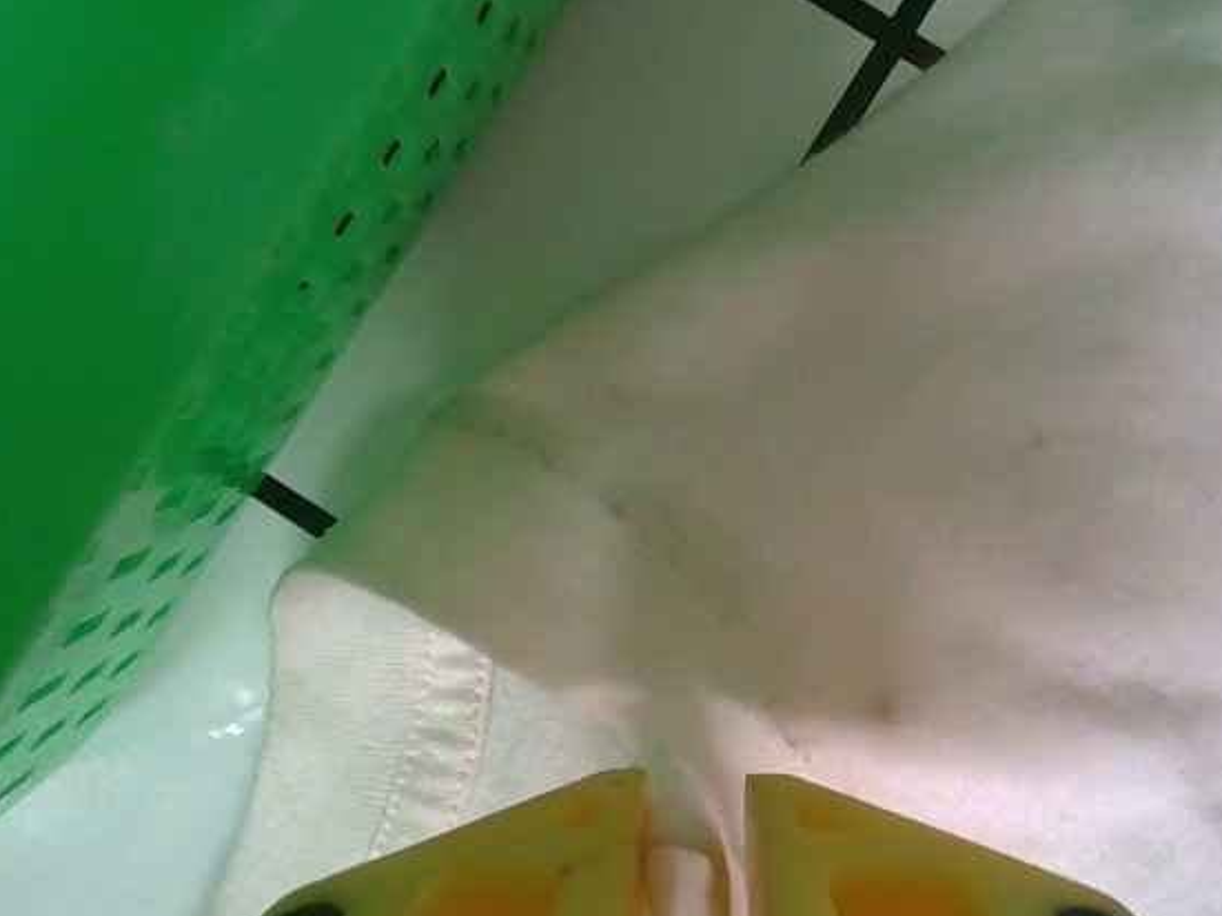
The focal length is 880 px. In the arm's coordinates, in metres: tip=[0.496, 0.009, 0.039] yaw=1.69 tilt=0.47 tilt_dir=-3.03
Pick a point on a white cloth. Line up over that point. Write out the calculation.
White cloth: pixel (961, 495)
Going straight down, the gripper lands at: (694, 767)
Gap right in the image ~ 0.036 m
Gap up in the image ~ 0.034 m
Image right, in the arm's axes = (cos(yaw), sin(yaw)) = (cos(1.69), sin(1.69)) = (-0.119, 0.993)
Image up, in the arm's axes = (-sin(yaw), cos(yaw)) = (-0.993, -0.119)
Move = gap right * image right + gap up * image up = 0.036 * (-0.119, 0.993) + 0.034 * (-0.993, -0.119) = (-0.038, 0.032) m
Goal = tip + move = (0.496, 0.009) + (-0.038, 0.032) = (0.458, 0.041) m
Length of the move = sqrt((-0.038)**2 + 0.032**2) = 0.050 m
Lined up already (within 0.02 m)? 0.050 >= 0.02, so no
